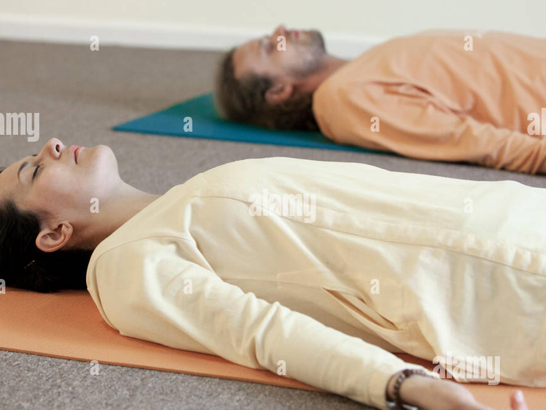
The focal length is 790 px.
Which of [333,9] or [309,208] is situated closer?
[309,208]

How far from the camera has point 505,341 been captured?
121cm

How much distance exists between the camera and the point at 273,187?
54.3 inches

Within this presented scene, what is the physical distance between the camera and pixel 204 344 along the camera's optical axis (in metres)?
1.32

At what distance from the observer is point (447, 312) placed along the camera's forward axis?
4.05 feet

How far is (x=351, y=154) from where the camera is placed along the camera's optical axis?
106 inches

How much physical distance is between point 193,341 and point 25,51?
3.82 meters

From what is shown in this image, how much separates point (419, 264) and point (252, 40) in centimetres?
184

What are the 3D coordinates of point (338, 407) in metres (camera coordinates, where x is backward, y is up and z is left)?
(-1.22, -0.32, -0.10)

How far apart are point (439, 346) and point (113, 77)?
3.17 metres

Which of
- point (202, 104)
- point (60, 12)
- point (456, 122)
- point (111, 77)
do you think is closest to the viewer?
point (456, 122)

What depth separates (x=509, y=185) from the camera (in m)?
1.40

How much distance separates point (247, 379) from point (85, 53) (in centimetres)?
373

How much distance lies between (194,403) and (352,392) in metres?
0.26

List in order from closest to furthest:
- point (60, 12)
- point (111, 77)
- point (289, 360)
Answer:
point (289, 360)
point (111, 77)
point (60, 12)

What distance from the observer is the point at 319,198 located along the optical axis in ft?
4.45

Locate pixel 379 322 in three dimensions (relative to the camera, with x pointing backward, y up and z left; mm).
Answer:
(-1303, -194, -177)

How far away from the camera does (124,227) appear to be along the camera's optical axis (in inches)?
55.8

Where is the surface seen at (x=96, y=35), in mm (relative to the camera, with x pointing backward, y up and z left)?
(-5058, 1069, 1116)

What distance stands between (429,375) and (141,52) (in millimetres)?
3916

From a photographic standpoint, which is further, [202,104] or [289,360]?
[202,104]

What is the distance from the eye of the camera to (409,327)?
1.26 meters
